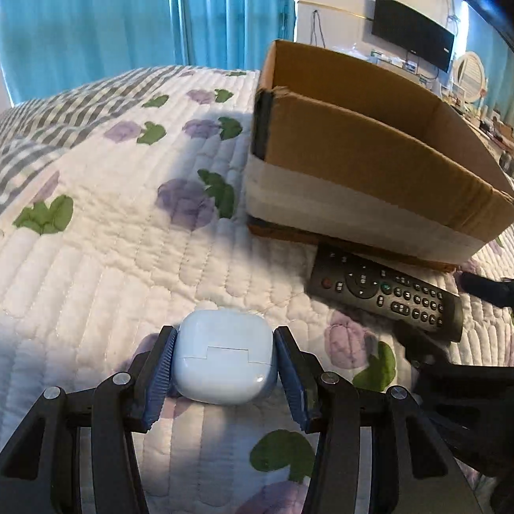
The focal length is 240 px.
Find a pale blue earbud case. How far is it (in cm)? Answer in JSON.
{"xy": [225, 356], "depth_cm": 9.8}
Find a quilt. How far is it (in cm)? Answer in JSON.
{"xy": [95, 245], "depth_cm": 13.2}
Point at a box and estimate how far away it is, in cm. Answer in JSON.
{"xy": [371, 166], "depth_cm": 9.7}
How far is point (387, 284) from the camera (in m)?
0.15
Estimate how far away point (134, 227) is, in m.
0.15
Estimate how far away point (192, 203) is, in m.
0.17
